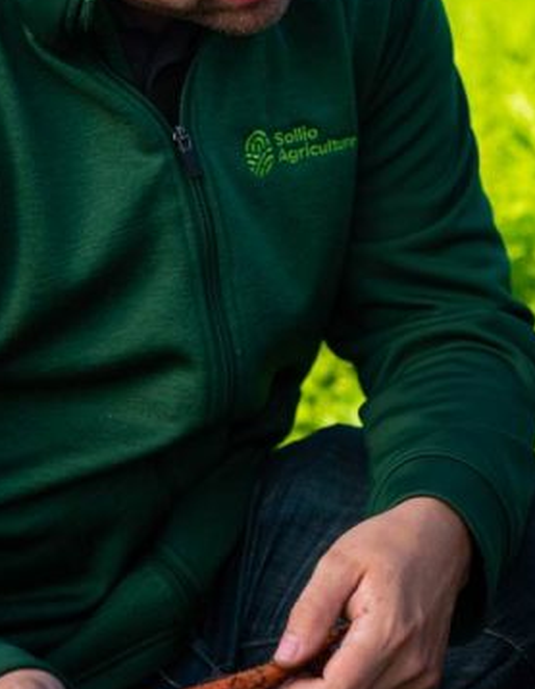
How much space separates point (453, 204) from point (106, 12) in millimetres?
637

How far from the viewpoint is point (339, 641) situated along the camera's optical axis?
7.08ft

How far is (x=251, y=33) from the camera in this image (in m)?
2.17

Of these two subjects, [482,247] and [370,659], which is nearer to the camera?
[370,659]

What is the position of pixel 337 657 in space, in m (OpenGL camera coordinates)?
(0.07, -0.33, -2.08)

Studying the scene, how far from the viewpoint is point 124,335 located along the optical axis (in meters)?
2.29

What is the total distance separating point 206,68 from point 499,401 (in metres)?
0.55

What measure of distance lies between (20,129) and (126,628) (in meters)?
0.64

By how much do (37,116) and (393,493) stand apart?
61cm

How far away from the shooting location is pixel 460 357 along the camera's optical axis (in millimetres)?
2491

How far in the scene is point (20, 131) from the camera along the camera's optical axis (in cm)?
218

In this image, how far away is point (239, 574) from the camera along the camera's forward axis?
2547 mm

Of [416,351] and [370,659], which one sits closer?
[370,659]

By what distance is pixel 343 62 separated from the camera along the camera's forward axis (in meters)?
2.44

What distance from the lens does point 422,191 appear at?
2568mm

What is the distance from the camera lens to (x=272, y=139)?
2366 mm

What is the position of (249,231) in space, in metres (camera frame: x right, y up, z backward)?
(-0.02, 0.14, -2.33)

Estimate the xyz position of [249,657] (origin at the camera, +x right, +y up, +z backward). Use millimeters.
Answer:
(-24, -401, -2510)

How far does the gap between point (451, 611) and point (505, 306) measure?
52 cm

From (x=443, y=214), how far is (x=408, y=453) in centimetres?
41
